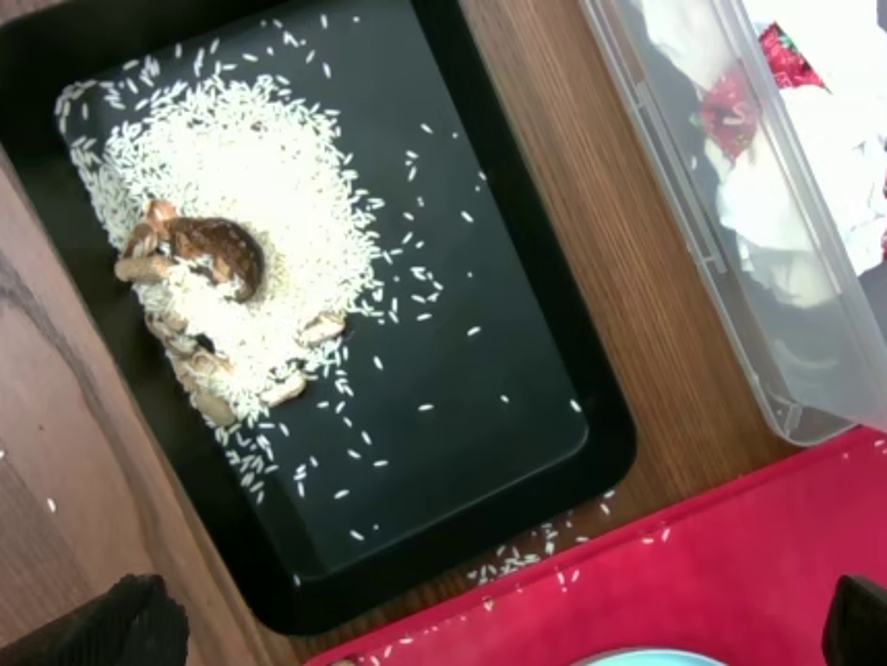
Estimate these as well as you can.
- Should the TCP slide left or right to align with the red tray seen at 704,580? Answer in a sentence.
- Horizontally, the red tray seen at 704,580 is offset from the gripper to the right.
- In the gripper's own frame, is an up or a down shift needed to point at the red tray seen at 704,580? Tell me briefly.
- Move the gripper down.
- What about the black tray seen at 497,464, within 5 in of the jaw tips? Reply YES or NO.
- NO
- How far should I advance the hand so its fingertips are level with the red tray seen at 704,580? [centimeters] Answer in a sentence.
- The forward distance from the fingertips along the tool axis to the red tray seen at 704,580 is 21.0 cm.
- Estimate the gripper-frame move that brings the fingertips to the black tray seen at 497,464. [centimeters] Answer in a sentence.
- Move the gripper 0.4 cm left, 11.8 cm down and 21.4 cm forward.
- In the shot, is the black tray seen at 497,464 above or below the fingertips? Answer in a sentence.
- The black tray seen at 497,464 appears above the fingertips in the shot.
